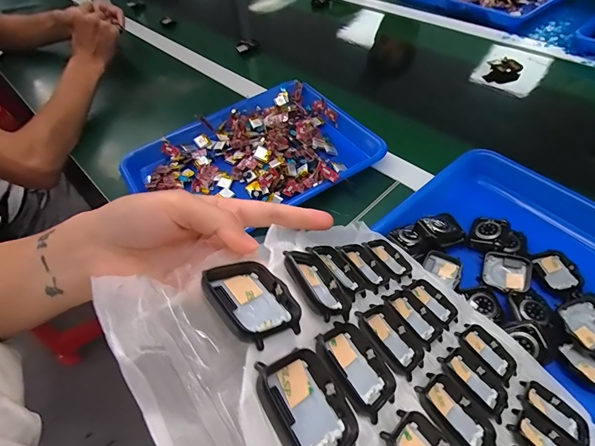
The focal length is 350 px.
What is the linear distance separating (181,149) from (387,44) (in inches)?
45.77

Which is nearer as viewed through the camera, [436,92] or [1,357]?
[1,357]

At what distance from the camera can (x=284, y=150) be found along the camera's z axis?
0.51 metres

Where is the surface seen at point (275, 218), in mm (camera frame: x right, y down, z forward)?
(-15, -3, 233)

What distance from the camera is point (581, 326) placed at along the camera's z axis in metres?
0.30

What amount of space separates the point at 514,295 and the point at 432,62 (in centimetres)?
149.2

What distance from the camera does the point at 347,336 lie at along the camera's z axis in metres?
0.19

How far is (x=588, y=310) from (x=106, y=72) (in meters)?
0.90

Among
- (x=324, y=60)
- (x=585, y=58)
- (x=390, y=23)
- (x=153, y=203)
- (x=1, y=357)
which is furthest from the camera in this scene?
(x=324, y=60)

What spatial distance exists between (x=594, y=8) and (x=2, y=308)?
1.08 metres

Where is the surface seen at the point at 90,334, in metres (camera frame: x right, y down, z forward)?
(-0.680, 0.368, 1.140)

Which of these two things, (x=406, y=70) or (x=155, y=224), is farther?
(x=406, y=70)

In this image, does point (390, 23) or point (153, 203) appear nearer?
point (153, 203)

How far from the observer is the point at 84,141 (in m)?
0.65

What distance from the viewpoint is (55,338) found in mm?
1101

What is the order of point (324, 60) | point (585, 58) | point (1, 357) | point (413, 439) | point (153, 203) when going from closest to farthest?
point (413, 439)
point (153, 203)
point (1, 357)
point (585, 58)
point (324, 60)

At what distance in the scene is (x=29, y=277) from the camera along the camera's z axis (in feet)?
0.79

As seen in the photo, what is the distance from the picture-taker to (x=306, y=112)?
0.56 m

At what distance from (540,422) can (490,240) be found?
176 millimetres

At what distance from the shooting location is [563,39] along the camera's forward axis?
2.168ft

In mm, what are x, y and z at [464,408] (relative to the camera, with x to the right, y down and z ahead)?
(99, 111, 207)

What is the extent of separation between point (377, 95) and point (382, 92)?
24 millimetres

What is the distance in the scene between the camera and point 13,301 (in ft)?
0.84
